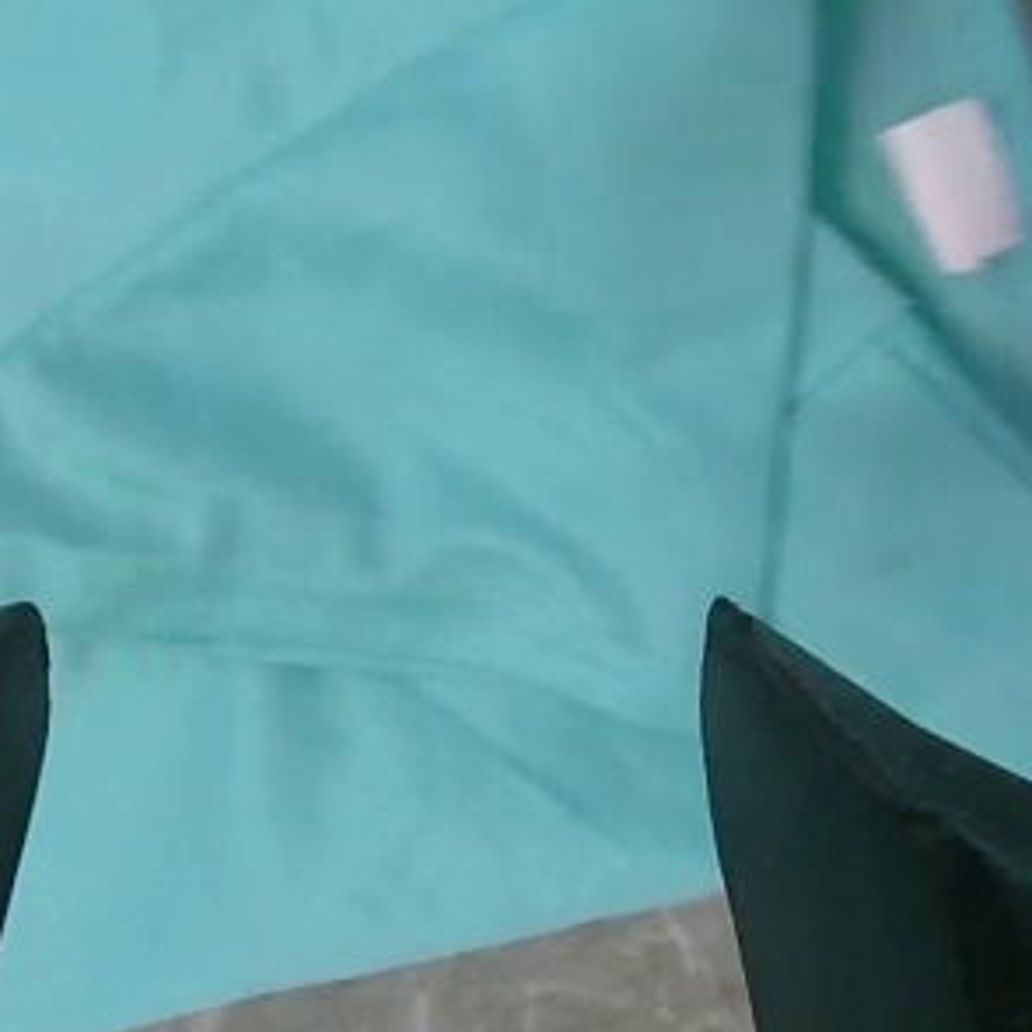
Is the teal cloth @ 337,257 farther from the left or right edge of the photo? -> Right
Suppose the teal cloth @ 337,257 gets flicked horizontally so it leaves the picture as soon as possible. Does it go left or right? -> Left
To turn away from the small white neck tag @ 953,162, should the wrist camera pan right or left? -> Left
